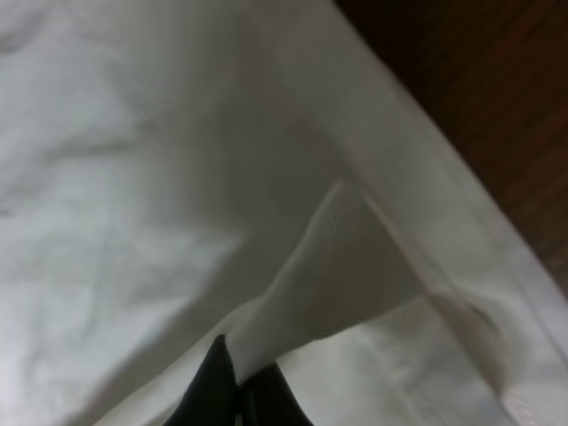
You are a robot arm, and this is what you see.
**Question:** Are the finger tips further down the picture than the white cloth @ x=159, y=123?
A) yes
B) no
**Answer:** A)

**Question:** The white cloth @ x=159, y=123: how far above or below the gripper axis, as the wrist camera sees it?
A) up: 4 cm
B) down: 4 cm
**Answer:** A)

